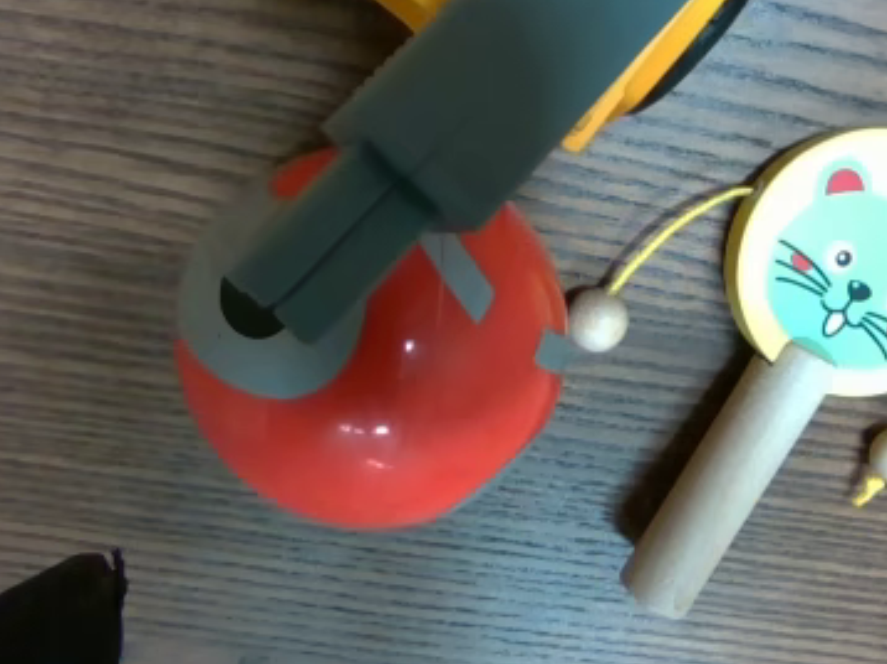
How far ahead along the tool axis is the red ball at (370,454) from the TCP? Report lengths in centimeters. 1.4 centimeters or so.
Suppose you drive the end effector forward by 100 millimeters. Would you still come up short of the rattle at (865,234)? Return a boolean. False
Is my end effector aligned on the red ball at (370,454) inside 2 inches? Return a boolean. True
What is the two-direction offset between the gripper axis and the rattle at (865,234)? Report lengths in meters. The gripper should go 0.063 meters to the right and 0.021 meters up.
